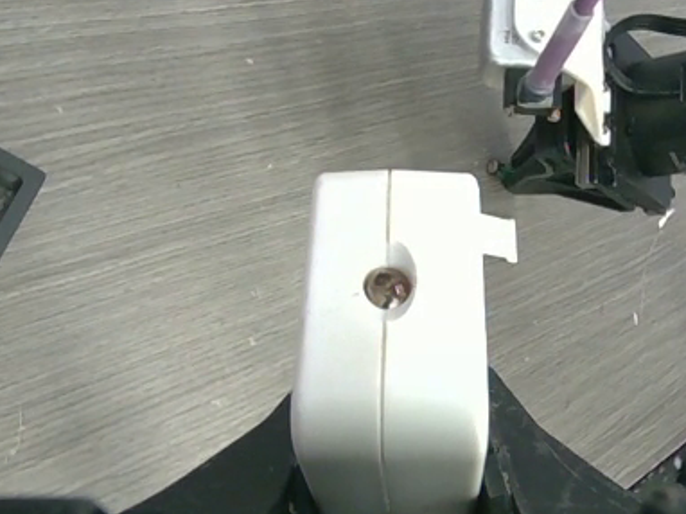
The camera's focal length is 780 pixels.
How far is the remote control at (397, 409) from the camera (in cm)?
8.3
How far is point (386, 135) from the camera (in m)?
0.425
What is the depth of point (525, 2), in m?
0.306
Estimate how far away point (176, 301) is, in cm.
33.8
